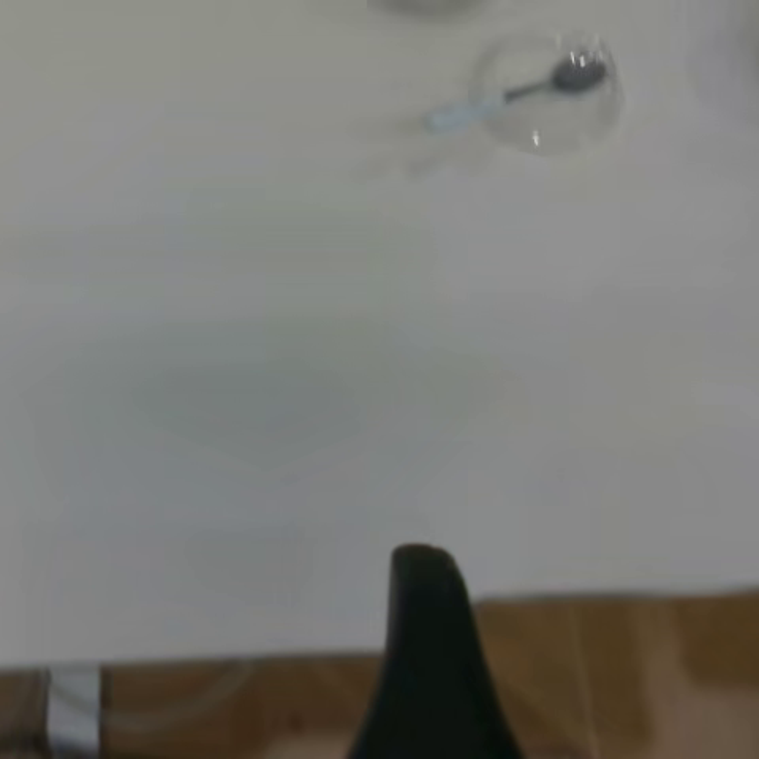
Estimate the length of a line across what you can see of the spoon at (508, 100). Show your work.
Real size ~ 11.3 cm
Edges: (434, 132), (603, 61)
Size in pixels = sqrt((603 - 434)**2 + (132 - 61)**2) = 183 px
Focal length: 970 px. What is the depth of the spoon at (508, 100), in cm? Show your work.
Depth = focal length * real size / size in pixels = 970 * 11.3 / 183 = 59.9 cm
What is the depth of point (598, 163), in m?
0.57
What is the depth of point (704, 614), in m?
1.26
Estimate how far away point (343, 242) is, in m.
0.55
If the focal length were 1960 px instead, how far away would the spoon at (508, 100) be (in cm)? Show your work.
Depth = focal length * real size / size in pixels = 1960 * 11.3 / 183 = 121.0 cm
